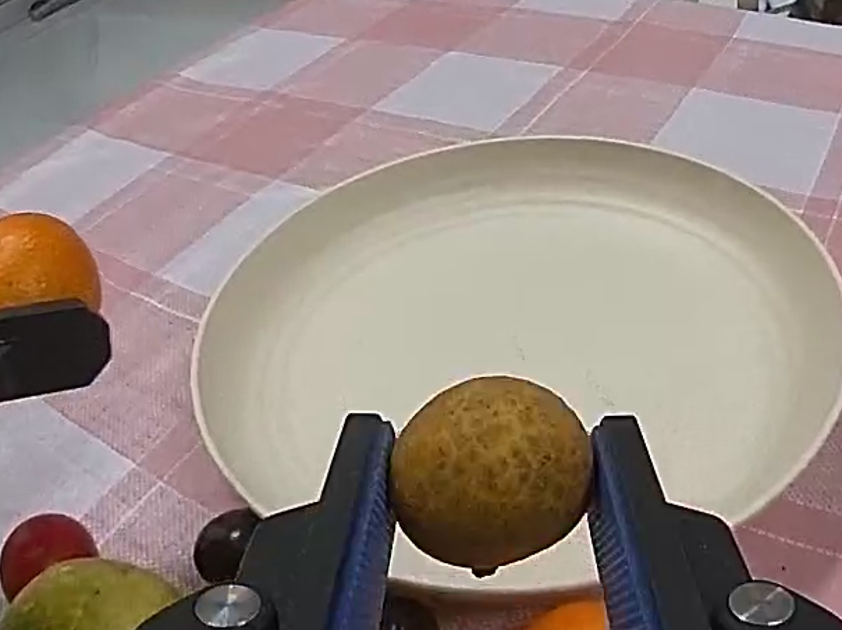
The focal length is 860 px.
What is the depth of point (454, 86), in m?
0.435
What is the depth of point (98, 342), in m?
0.161
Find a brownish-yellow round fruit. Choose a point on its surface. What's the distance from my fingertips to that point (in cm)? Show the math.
Where the fingertips would meet: at (492, 470), depth ≈ 12.9 cm
Brownish-yellow round fruit: at (490, 465), depth ≈ 10.2 cm
Forward = object depth - fingertip depth = 10.2 - 12.9 = -2.7 cm
Right of the fingertips ≈ 0.0 cm
Down from the fingertips ≈ -0.8 cm
Straight-line distance = √(forward² + right² + down²) = √((-2.7)² + 0.0² + (-0.8)²) = 2.8 cm
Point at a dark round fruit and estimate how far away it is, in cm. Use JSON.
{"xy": [220, 534], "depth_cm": 19.2}
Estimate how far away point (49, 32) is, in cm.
208.5
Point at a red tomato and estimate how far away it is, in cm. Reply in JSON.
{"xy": [49, 540], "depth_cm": 19.0}
